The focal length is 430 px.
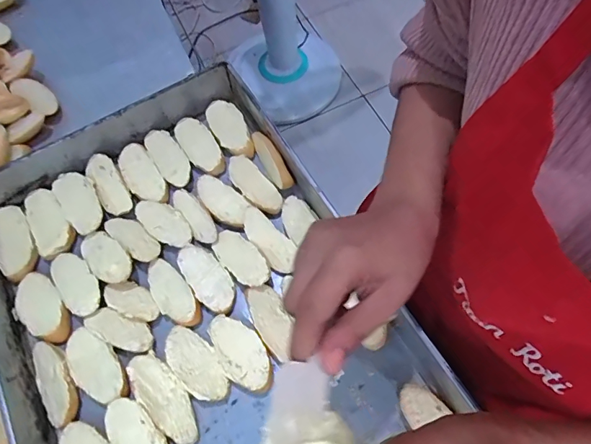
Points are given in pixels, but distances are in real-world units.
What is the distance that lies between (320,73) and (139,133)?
37.23 inches

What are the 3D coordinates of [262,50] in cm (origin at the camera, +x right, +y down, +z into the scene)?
(-10.7, -55.6, 140.9)

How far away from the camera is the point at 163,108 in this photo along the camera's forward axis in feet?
1.819

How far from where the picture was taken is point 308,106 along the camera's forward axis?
1362 millimetres

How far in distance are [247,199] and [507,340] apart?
318mm

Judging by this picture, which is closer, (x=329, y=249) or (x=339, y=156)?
(x=329, y=249)

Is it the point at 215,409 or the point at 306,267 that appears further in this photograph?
the point at 215,409

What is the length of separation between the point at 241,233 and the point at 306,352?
0.862ft

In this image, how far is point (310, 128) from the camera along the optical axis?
1337mm

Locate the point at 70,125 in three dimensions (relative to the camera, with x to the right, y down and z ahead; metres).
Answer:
(-0.334, -0.143, 0.642)

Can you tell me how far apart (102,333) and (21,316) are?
3.95 inches

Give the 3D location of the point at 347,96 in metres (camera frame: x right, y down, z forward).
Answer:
(0.164, -0.399, 1.376)

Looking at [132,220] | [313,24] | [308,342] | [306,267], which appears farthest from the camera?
[313,24]

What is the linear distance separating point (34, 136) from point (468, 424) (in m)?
0.630

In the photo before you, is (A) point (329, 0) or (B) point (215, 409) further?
(A) point (329, 0)

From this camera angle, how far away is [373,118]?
1338 mm

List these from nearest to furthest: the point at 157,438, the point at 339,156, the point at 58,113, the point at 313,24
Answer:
the point at 157,438
the point at 58,113
the point at 339,156
the point at 313,24

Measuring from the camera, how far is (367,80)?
1.511 meters

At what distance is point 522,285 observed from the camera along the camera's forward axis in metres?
0.235

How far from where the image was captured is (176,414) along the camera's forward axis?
423 mm

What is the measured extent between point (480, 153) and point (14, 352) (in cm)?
48.7

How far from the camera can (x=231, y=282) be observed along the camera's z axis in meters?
0.484

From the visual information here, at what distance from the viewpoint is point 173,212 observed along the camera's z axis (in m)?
0.526
